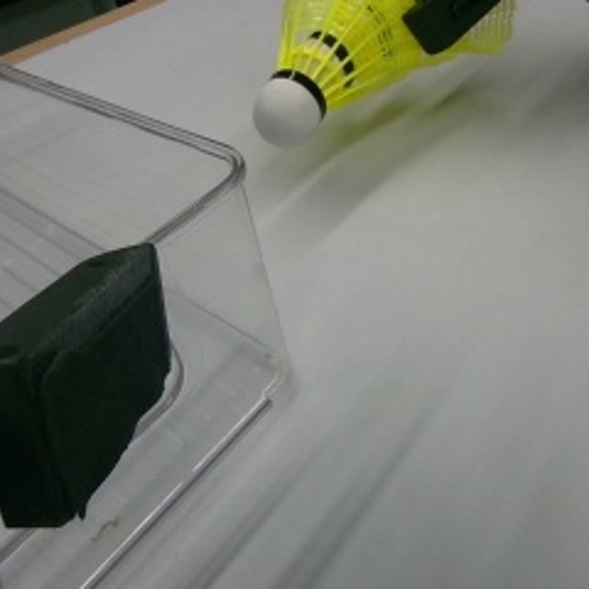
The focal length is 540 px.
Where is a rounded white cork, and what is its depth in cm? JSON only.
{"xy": [285, 109], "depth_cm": 21.6}
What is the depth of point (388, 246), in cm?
21.1
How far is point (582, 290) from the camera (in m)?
0.186
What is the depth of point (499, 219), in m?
0.217
